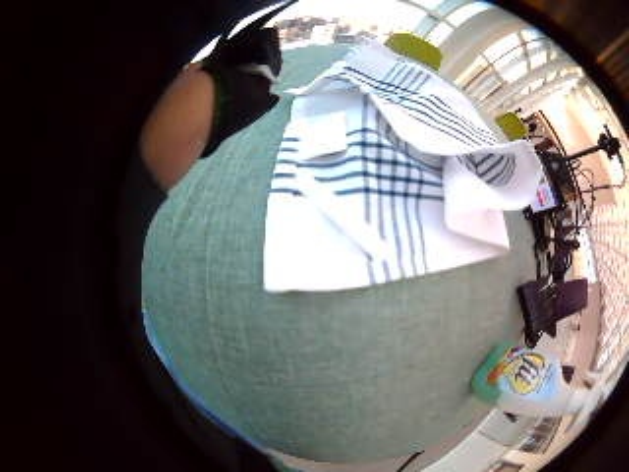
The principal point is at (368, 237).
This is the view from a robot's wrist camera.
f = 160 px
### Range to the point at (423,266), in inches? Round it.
around 5 inches

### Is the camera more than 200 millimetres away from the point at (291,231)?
no

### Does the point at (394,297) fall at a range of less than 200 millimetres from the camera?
yes

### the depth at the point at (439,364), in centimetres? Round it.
around 11 centimetres

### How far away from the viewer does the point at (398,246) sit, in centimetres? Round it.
around 11 centimetres

